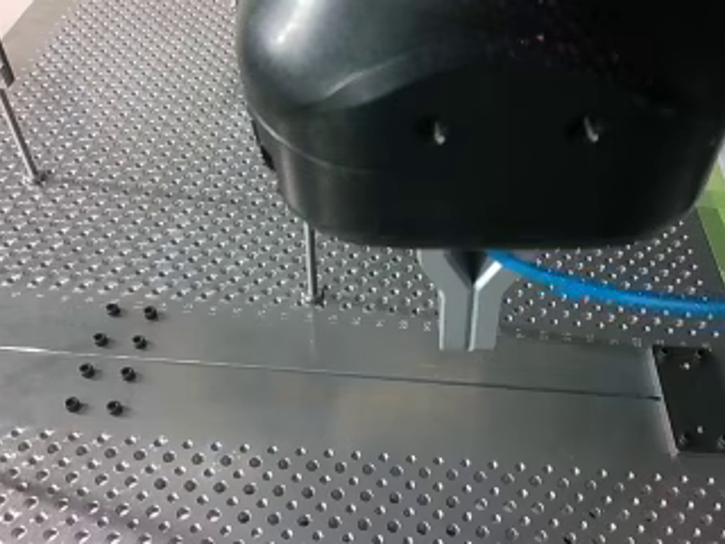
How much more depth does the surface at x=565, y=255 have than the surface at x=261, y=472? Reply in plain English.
It's 15.4 centimetres farther away.
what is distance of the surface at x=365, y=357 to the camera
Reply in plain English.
55.5 centimetres or so.
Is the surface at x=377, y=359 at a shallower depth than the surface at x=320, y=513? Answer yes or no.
no
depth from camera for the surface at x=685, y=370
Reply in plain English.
Depth: 54.8 centimetres.
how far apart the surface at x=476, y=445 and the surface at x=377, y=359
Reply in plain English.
roughly 10.6 centimetres
